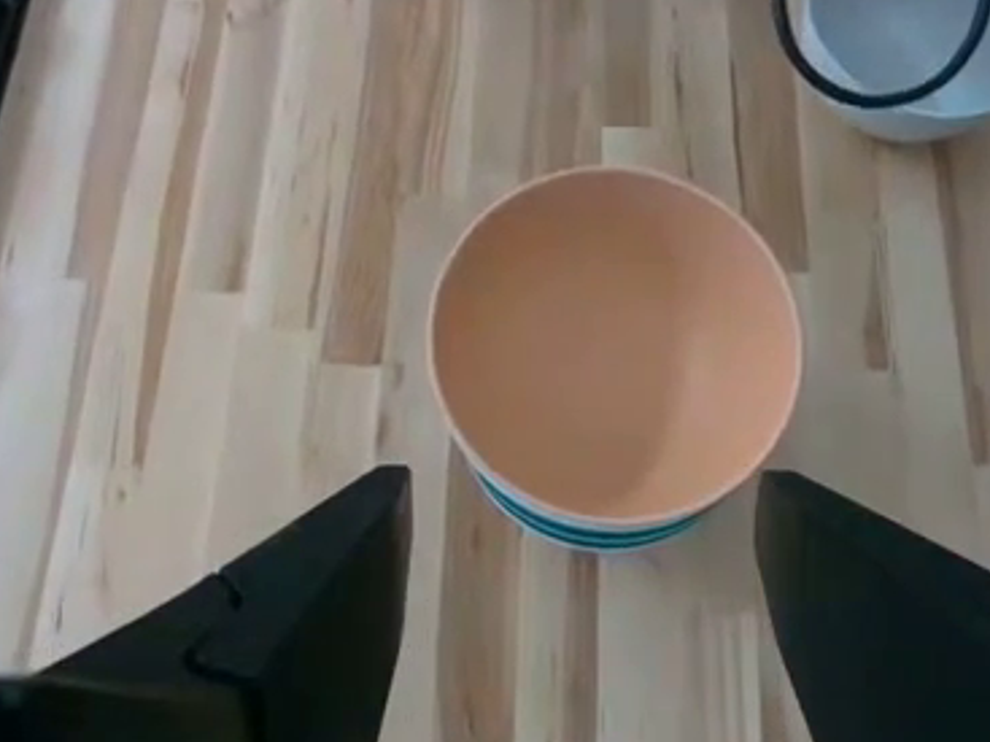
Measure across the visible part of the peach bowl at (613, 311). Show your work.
Actual span ~ 15.1 cm
Edge pixels: (500, 200), (721, 496)
Span in pixels = sqrt((721 - 500)**2 + (496 - 200)**2) = 369 px
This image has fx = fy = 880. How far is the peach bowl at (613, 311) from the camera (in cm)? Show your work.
Distance = focal length * actual span / span in pixels = 880 * 15.1 / 369 = 36.0 cm
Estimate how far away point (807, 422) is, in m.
0.529
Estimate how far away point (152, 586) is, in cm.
49.3
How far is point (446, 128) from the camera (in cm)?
59.7
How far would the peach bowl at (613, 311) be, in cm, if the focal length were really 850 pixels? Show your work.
Distance = focal length * actual span / span in pixels = 850 * 15.1 / 369 = 34.8 cm
